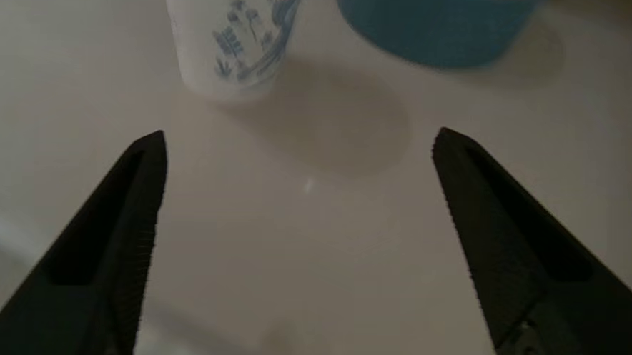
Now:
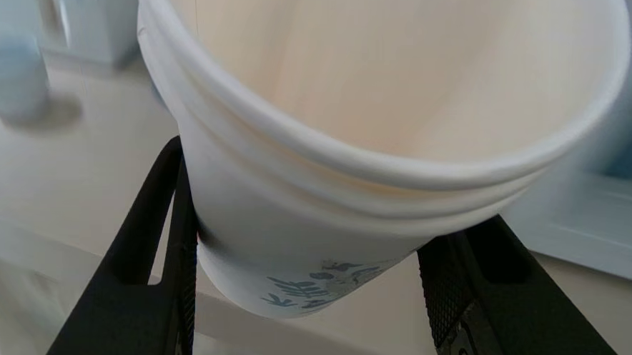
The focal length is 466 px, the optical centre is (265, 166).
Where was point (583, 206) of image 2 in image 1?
out of view
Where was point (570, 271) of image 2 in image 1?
out of view
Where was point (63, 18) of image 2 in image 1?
out of view
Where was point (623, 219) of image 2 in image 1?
out of view
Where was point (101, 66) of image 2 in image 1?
out of view
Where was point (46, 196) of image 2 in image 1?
out of view
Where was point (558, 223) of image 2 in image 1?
out of view
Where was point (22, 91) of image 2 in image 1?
out of view
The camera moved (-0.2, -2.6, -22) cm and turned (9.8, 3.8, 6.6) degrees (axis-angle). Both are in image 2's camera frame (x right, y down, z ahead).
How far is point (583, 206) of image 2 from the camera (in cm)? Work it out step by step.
In image 1: out of view, so can't triangulate
Depth ≈ 43.1 cm
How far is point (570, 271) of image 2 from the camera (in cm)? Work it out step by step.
In image 1: out of view, so can't triangulate
Depth ≈ 43.7 cm
